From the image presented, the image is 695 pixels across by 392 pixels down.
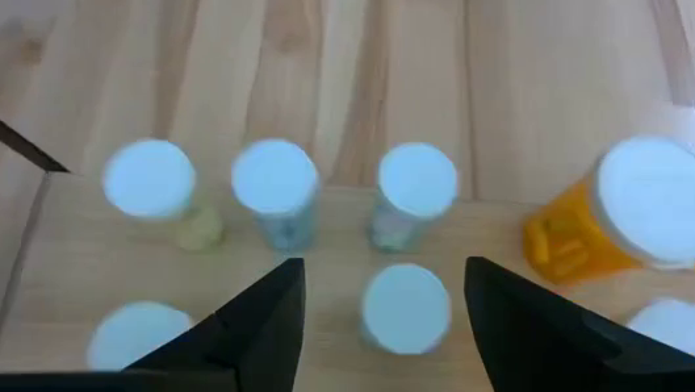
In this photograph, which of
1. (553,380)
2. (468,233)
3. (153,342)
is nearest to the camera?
(553,380)

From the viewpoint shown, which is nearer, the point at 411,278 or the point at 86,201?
the point at 411,278

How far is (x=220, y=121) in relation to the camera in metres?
0.26

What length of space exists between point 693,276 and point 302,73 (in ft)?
0.79

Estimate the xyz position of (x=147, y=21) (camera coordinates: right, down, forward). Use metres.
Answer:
(-0.132, -0.115, 0.287)

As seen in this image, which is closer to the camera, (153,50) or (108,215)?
(108,215)

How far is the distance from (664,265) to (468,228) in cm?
8.0

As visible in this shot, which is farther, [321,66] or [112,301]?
[321,66]

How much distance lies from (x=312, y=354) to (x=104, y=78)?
0.709 feet

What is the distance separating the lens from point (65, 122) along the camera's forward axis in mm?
257

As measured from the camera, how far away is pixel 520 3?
31.3 cm

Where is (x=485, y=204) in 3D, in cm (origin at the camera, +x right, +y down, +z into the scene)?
(6.6, 0.4, 20.5)

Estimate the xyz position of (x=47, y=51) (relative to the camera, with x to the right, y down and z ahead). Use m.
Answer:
(-0.190, -0.091, 0.274)

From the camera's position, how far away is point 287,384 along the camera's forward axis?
8.5 cm

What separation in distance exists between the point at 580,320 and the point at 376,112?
0.707 ft

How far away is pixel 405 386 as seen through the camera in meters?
0.17

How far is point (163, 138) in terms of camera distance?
257mm

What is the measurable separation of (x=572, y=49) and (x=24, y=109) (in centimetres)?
35.8

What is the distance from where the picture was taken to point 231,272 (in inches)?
7.35

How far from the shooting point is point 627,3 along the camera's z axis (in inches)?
12.58

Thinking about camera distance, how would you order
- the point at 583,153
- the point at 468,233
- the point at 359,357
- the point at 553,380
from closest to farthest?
the point at 553,380 → the point at 359,357 → the point at 468,233 → the point at 583,153

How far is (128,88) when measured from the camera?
26.8 centimetres

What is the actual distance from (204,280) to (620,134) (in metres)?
0.27
